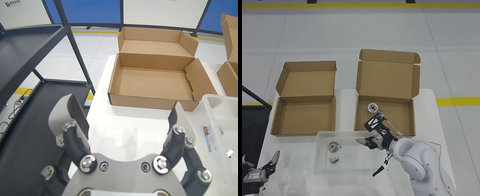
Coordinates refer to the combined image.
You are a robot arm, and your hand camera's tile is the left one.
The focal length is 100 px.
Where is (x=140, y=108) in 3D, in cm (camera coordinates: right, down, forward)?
(7.4, 3.4, 33.5)

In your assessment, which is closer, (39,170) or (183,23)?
(39,170)

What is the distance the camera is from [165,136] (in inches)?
11.14

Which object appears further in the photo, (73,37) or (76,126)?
(73,37)

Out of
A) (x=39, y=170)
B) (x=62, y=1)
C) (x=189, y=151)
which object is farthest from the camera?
(x=62, y=1)

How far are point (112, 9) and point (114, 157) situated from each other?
2149 mm

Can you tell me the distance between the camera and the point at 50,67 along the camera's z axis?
1.37 meters

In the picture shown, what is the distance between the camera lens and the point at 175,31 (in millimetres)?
513

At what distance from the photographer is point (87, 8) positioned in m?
1.63

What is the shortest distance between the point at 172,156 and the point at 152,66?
0.42 m

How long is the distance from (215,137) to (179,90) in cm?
21.2

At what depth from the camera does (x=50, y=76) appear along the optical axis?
4.192 feet

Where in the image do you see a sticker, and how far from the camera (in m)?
(209, 136), 0.214 m

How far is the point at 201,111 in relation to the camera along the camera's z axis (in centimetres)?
24.8

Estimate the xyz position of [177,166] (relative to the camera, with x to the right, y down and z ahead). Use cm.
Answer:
(14.7, 17.3, 24.0)

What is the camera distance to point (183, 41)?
48.1 cm

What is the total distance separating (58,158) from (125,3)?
2149mm

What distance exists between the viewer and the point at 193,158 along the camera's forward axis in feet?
0.24
